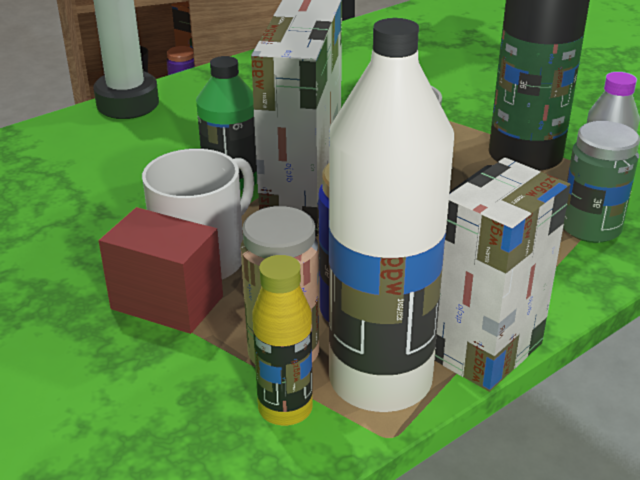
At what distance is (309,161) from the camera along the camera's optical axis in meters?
0.90

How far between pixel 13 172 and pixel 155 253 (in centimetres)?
35.4

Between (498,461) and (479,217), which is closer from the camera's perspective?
(479,217)

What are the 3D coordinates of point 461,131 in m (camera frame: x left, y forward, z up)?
(-0.175, 1.134, 0.134)

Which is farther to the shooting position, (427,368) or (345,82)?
(345,82)

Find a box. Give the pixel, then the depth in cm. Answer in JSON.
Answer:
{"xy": [498, 270], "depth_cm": 69.3}

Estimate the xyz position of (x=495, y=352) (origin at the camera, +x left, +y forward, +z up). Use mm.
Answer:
(-141, 735, -90)

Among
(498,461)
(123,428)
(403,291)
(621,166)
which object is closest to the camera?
(403,291)

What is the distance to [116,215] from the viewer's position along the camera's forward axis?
38.72 inches

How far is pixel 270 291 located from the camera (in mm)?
665

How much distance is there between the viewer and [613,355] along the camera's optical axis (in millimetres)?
1966

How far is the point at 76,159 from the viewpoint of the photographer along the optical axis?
1083 mm

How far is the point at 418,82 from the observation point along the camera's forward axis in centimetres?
60.9

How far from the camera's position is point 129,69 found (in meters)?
1.15

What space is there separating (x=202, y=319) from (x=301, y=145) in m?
0.19

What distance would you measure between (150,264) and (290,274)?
18.4 centimetres

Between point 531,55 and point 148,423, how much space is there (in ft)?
1.82

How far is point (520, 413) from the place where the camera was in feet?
6.00
